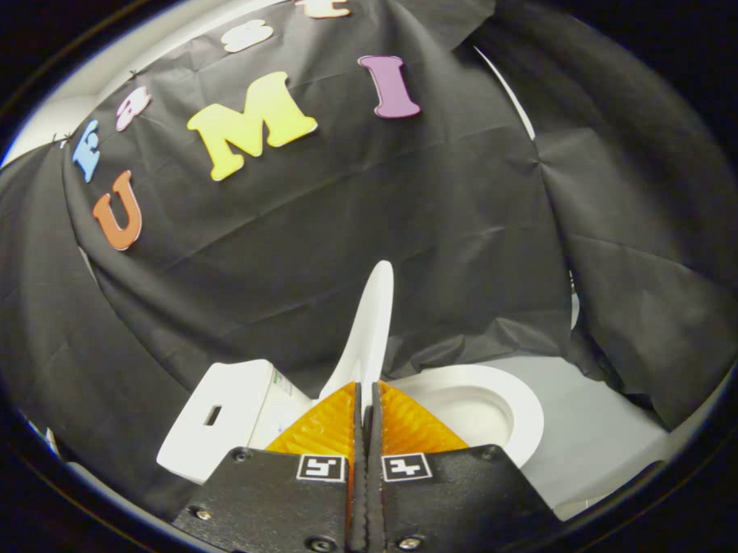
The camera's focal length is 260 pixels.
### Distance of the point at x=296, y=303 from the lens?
96.8 centimetres or so.

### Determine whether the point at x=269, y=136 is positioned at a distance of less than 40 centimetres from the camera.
No.

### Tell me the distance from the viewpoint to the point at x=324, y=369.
I'd estimate 113.4 centimetres.

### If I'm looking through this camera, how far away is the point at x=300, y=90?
That's 59.8 centimetres.

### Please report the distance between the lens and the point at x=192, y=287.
It's roughly 90.9 centimetres from the lens.

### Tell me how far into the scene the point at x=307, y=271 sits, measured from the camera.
The depth is 90.9 centimetres.

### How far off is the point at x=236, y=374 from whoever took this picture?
Its depth is about 46.2 centimetres.

